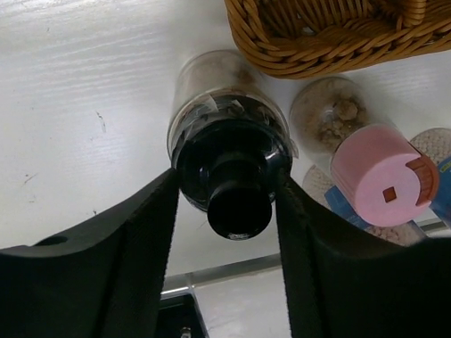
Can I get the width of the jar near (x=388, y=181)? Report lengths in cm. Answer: 4.6 cm
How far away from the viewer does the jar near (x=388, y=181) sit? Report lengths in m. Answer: 0.177 m
